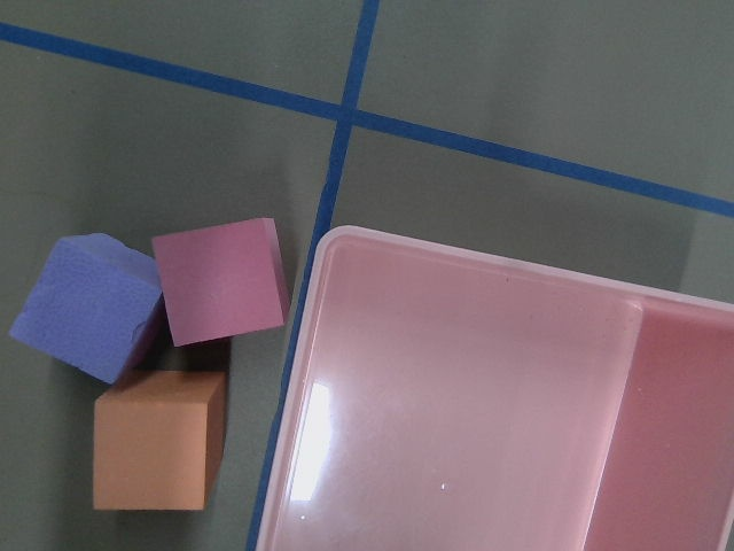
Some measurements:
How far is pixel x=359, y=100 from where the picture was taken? 34 cm
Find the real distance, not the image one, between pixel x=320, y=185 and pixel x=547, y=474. 25 cm
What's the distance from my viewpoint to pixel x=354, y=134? 34 cm
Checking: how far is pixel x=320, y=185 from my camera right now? 34 cm
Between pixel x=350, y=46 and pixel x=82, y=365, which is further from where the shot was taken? pixel x=350, y=46
